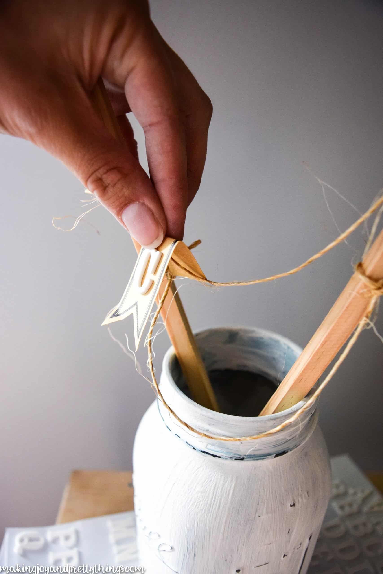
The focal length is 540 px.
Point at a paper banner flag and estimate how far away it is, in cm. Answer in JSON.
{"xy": [153, 282], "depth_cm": 23.5}
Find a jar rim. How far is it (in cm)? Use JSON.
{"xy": [224, 415], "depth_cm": 23.4}
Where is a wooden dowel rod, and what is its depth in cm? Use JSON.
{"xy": [174, 309], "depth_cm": 26.1}
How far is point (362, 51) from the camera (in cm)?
29.3
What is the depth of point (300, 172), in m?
0.331
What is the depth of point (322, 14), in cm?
28.4
